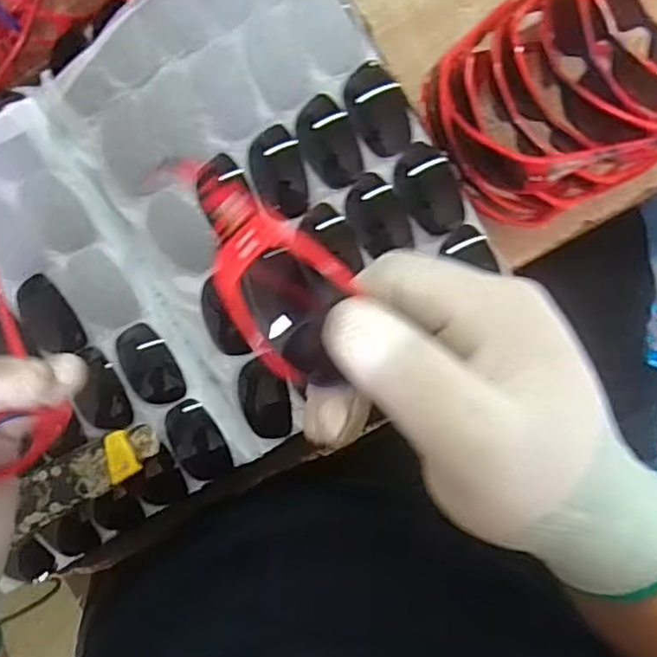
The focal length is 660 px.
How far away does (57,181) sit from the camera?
0.411 metres

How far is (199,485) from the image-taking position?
42.0 centimetres

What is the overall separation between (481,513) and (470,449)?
0.022 metres

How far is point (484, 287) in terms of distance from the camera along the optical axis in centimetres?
21.4

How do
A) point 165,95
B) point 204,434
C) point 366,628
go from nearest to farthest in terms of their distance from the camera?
point 366,628
point 165,95
point 204,434

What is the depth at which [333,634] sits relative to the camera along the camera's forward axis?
334 mm

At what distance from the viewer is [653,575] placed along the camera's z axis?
22.9 cm

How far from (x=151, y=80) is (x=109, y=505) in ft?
0.913

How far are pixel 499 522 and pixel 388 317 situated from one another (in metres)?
0.071

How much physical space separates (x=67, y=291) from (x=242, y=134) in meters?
0.150

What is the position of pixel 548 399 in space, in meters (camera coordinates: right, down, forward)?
(0.066, 0.022, 0.209)

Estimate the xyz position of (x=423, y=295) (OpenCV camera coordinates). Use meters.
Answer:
(0.029, -0.010, 0.214)

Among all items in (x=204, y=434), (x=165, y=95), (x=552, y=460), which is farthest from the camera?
(x=204, y=434)

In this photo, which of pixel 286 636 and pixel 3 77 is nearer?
pixel 286 636

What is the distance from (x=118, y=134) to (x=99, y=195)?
42 millimetres

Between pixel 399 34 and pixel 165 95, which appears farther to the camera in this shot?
pixel 399 34

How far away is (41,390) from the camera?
0.214 meters

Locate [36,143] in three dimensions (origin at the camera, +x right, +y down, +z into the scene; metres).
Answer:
(-0.188, -0.118, 0.408)

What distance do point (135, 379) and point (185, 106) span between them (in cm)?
17.8

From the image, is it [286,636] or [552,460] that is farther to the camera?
[286,636]

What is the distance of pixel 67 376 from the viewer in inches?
9.32

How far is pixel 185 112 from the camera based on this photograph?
39.7 centimetres

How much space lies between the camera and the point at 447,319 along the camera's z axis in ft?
0.699
